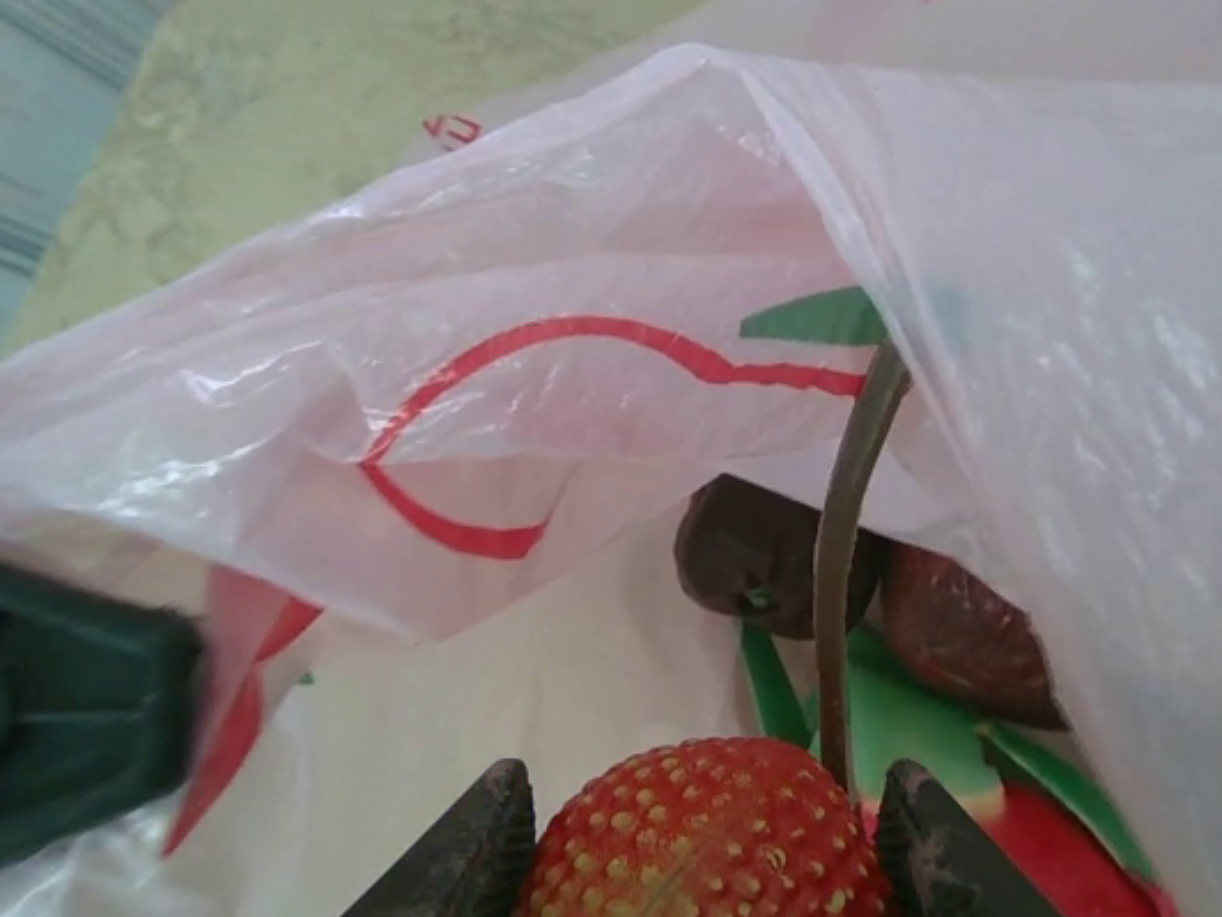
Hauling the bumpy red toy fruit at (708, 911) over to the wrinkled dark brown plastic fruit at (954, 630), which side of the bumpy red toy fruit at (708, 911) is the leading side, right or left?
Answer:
right
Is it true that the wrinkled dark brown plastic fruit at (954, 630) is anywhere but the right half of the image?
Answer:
no
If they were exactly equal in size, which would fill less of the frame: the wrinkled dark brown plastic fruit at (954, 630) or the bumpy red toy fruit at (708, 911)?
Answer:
the wrinkled dark brown plastic fruit
